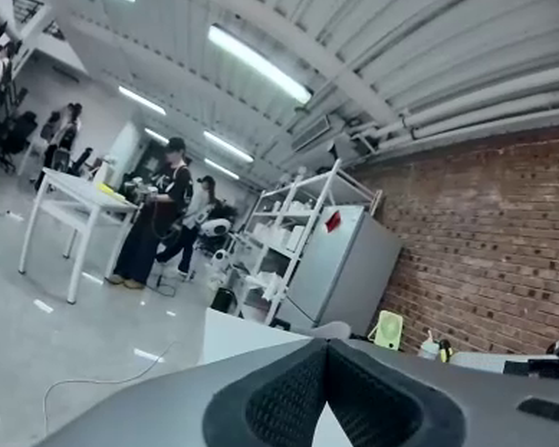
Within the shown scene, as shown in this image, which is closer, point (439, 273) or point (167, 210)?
point (439, 273)

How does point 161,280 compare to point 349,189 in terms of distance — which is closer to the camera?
point 349,189

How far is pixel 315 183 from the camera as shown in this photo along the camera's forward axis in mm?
2355

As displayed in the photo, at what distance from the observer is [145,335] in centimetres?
144.2

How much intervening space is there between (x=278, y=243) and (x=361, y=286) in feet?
4.00

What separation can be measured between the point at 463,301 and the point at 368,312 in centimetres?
69.4

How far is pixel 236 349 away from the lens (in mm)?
531

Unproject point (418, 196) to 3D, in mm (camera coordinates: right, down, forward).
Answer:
(1258, -265, 1711)

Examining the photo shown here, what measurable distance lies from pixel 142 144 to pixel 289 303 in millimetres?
5593

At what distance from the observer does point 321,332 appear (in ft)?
3.76

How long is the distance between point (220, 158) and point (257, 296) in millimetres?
3618

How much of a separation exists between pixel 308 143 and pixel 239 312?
8.178 feet

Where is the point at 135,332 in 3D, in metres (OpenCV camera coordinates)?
(-1.092, 0.779, 1.415)

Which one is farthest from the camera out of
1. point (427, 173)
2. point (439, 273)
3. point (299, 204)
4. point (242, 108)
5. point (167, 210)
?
point (242, 108)

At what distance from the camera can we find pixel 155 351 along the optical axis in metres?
1.32

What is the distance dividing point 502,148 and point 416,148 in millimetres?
947

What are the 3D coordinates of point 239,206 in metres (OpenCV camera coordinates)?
(-0.916, -0.392, 4.990)

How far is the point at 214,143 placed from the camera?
16.152 ft

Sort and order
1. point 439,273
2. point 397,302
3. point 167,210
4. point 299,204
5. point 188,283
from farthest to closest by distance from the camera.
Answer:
1. point 188,283
2. point 299,204
3. point 167,210
4. point 397,302
5. point 439,273

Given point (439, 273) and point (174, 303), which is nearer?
point (439, 273)

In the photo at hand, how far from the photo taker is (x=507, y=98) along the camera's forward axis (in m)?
0.93

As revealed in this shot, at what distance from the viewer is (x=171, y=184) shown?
6.789 ft

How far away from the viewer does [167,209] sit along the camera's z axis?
6.839 ft
